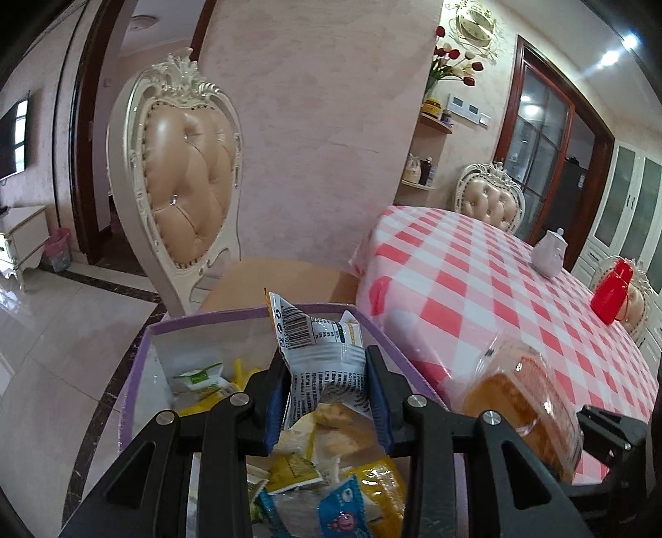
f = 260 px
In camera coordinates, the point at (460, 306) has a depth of 0.33 m.
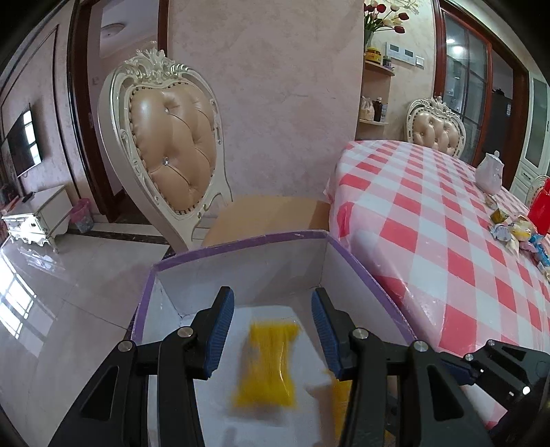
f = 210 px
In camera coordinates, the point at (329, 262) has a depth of 0.29 m.
